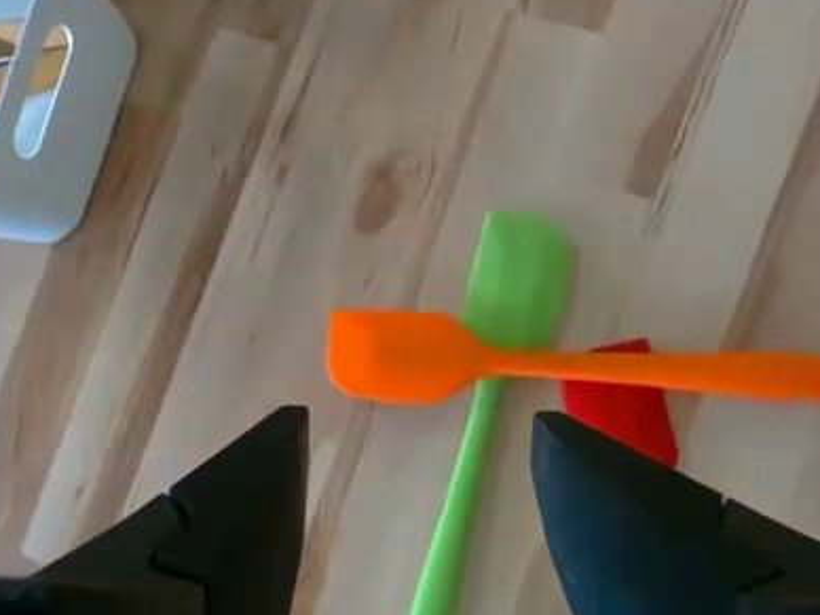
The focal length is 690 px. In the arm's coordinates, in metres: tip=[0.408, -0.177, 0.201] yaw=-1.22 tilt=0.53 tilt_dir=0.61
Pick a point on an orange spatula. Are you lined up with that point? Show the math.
Orange spatula: pixel (580, 364)
Where the gripper would land: (443, 440)
Gap right in the image ≈ 0.056 m
Gap up in the image ≈ 0.030 m
Image right, in the arm's axes = (cos(yaw), sin(yaw)) = (cos(-1.22), sin(-1.22)) = (0.344, -0.939)
Image up, in the arm's axes = (-sin(yaw), cos(yaw)) = (0.939, 0.344)
Move = gap right × image right + gap up × image up = 0.056 × (0.344, -0.939) + 0.030 × (0.939, 0.344) = (0.047, -0.042) m
New position = tip + move = (0.408, -0.177) + (0.047, -0.042) = (0.455, -0.219) m
Distance to move = √(0.047² + (-0.042)²) = 0.063 m
Lined up (within 0.02 m)? 0.063 ≥ 0.02, so no
